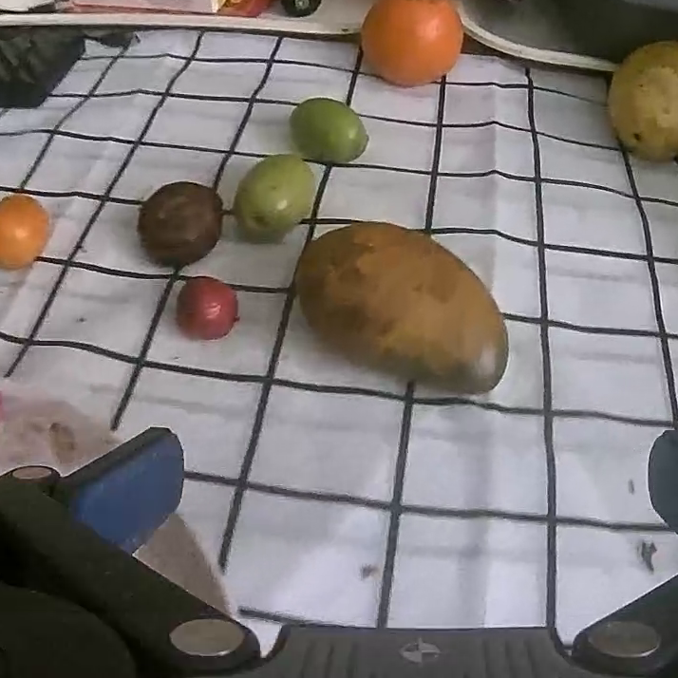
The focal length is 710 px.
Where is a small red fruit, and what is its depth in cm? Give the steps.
Pixel: (207, 306)
Endpoints: (207, 276), (207, 340)
Size in pixels = 340 - 276 = 64 px
Actual size ~ 2.2 cm
Depth = focal length * actual size / size in pixels = 710 * 2.2 / 64 = 24.4 cm
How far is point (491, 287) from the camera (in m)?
0.27
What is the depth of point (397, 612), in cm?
18.0
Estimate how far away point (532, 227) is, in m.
0.29
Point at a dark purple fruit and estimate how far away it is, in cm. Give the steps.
Pixel: (181, 223)
Endpoints: (180, 181), (180, 268)
Size in pixels = 268 - 181 = 87 px
Actual size ~ 3.3 cm
Depth = focal length * actual size / size in pixels = 710 * 3.3 / 87 = 26.9 cm
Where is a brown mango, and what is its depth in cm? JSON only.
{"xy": [400, 306], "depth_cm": 21.9}
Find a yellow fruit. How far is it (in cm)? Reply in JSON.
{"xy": [666, 100], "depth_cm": 30.9}
